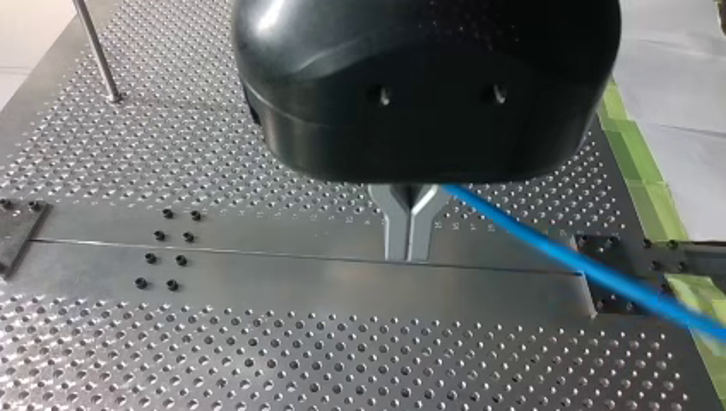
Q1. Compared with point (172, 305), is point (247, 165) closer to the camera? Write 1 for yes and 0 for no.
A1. 0

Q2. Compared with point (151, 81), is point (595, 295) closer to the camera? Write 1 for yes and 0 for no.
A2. 1

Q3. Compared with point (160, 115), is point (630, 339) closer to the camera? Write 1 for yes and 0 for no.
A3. 1

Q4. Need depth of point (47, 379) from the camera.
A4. About 444 mm

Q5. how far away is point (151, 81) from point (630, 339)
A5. About 668 mm

